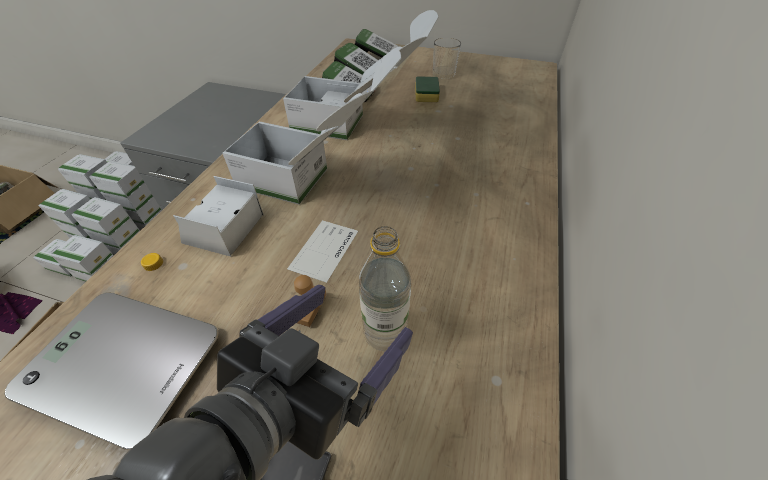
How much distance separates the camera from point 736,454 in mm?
211

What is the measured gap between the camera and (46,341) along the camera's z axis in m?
0.529

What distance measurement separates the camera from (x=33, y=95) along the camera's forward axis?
7.327 ft

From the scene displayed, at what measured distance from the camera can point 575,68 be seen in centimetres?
94.0

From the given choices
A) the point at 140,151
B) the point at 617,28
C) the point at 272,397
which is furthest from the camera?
the point at 140,151

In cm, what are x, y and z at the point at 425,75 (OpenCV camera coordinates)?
(13.0, -51.3, 113.0)

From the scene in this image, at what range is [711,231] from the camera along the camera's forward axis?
27.7 cm

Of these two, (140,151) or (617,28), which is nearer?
(617,28)

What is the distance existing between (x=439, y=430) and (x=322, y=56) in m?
1.464

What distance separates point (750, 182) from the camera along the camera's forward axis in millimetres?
250

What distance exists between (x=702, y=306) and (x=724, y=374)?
0.176 feet

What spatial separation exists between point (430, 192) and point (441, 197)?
0.026 meters

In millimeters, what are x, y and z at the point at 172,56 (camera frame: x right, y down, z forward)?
(-998, -866, 1709)

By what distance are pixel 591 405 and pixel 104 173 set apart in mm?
2019

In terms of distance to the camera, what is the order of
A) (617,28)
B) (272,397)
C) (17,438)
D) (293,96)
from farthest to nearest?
(293,96) > (617,28) > (17,438) > (272,397)

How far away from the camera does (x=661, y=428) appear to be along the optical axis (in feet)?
0.924

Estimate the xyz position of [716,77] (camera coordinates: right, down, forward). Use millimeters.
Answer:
(292, -142, 317)

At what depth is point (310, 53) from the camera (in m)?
1.488

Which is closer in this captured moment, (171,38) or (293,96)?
(293,96)

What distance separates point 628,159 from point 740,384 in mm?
326

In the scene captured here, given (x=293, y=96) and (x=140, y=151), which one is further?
(x=140, y=151)

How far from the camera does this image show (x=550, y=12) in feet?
3.760

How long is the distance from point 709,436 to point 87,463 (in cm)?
60.6
